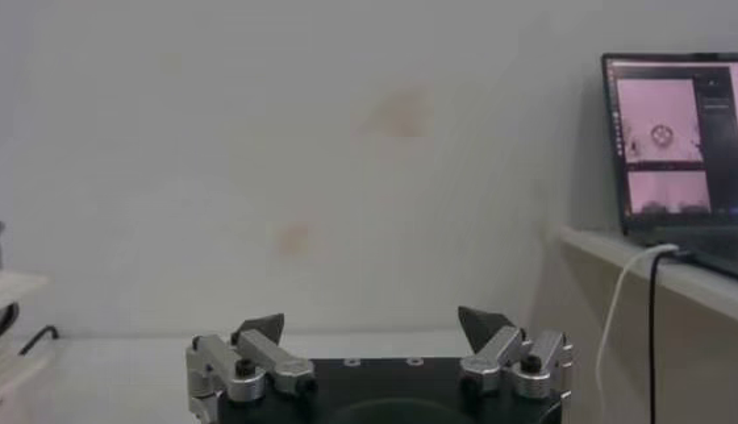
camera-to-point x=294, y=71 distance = 59.4 centimeters
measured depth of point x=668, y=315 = 70.9 centimeters
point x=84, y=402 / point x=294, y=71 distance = 47.6 centimeters
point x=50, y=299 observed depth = 61.0 centimeters
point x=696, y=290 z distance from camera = 41.9 centimeters
